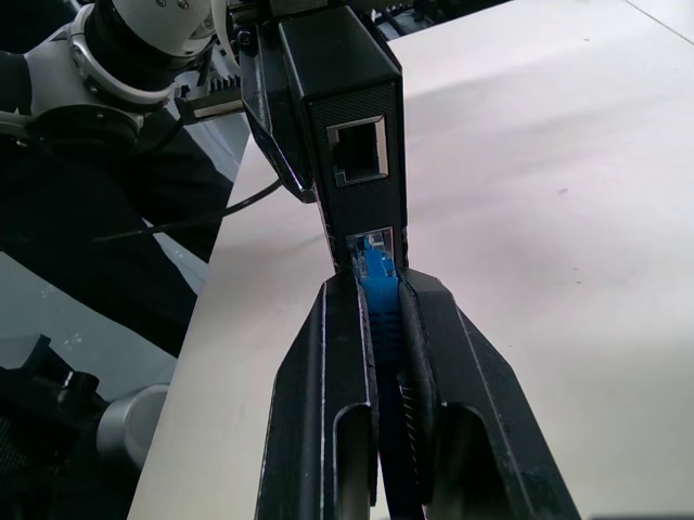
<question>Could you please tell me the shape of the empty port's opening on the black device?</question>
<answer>The opening is roughly square, with a metal rim.</answer>
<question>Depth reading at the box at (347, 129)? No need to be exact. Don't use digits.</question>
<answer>three inches</answer>
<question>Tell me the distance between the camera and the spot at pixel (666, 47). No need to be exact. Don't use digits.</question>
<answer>twelve inches</answer>
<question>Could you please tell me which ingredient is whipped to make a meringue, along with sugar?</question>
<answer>Egg whites</answer>
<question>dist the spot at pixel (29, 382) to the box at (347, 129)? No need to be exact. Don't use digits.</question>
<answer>twenty inches</answer>
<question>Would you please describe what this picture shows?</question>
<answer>A black gripper holds a blue network-style plug at a port on a black device above a pale tabletop, with part of a white and black robot arm at the upper left.</answer>
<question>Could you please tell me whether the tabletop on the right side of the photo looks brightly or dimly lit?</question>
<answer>The tabletop looks brightly lit, with some soft, faint shadows across it.</answer>
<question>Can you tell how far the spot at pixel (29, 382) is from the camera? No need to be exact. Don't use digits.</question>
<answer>eighteen inches</answer>
